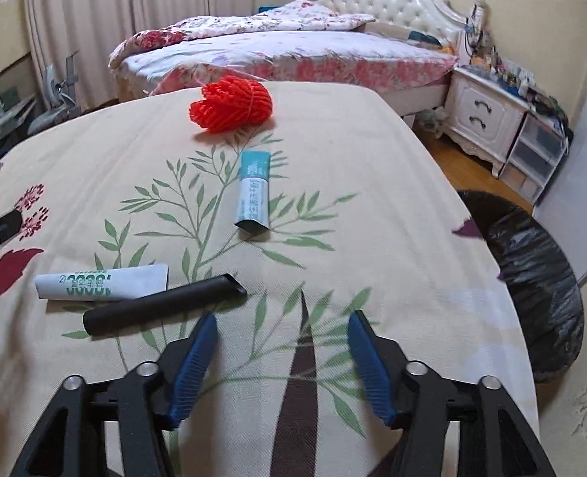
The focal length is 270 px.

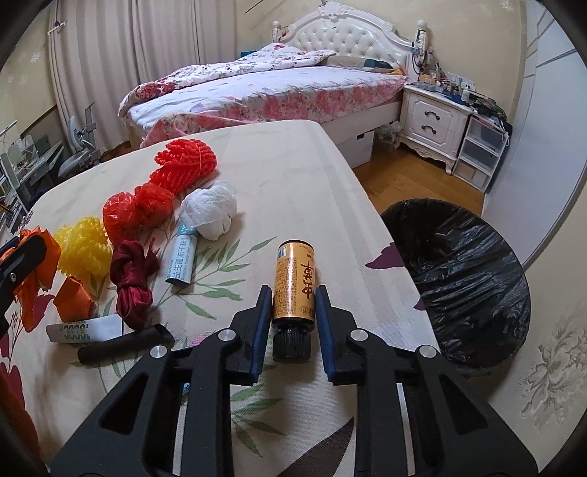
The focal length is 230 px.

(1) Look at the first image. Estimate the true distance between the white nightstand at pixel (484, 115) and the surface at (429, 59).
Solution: Around 521 mm
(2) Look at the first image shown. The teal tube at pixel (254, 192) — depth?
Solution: Around 171 mm
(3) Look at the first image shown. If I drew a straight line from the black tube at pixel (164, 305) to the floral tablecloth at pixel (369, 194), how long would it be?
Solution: Around 152 mm
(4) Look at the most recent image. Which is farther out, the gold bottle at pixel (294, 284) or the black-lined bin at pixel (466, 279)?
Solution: The black-lined bin
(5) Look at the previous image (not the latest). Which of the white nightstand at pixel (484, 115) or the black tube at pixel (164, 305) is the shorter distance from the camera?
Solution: The black tube
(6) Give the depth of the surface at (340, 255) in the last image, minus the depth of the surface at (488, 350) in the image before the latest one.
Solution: 52 mm
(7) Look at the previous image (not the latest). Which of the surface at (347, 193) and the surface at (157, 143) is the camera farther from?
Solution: The surface at (157, 143)
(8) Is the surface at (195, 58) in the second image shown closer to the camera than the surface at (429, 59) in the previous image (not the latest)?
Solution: No
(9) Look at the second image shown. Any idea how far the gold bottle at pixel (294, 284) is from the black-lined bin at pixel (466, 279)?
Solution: Around 308 mm
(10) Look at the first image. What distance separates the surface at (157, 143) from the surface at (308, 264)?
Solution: Around 210 mm
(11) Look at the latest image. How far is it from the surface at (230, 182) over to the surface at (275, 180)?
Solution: Around 50 mm
